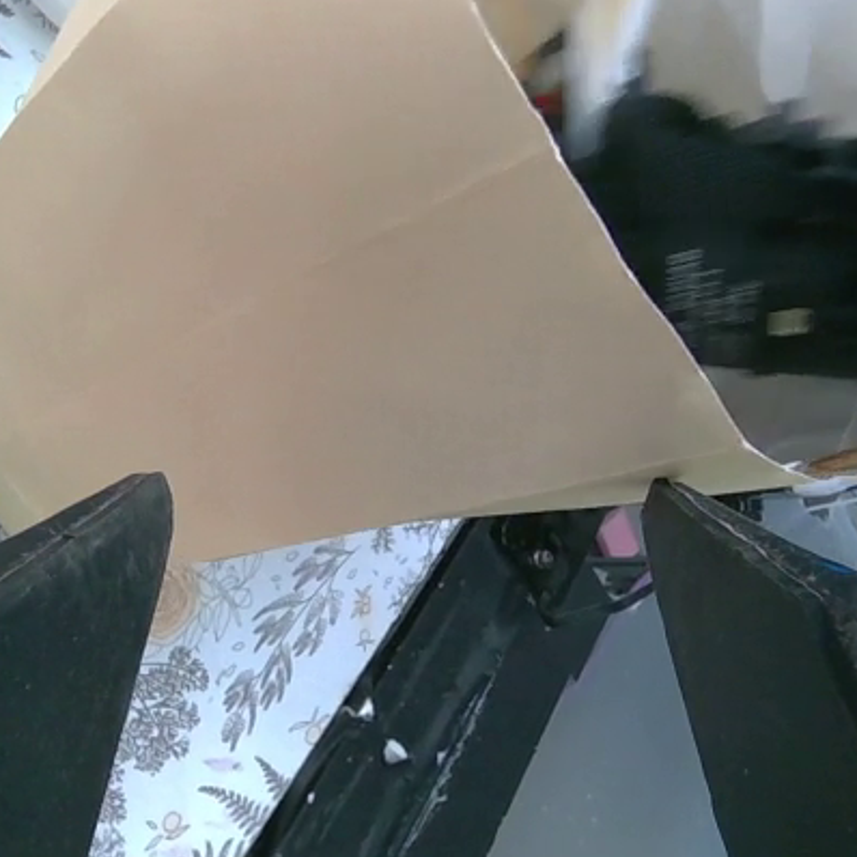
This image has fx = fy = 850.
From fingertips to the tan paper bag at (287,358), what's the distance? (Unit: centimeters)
4.2
